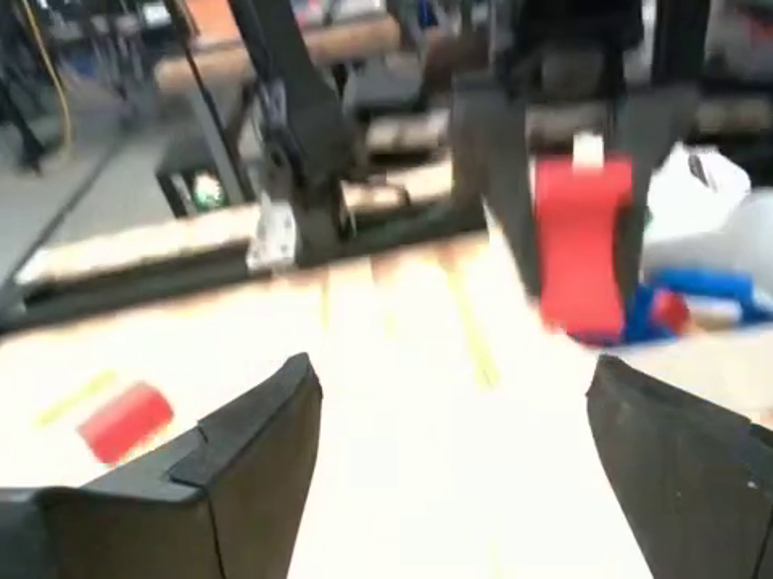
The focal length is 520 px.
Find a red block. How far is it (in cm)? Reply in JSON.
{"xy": [136, 412], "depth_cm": 38.8}
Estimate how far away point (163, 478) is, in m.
0.06
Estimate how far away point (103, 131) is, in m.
3.87
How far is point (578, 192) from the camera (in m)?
0.19
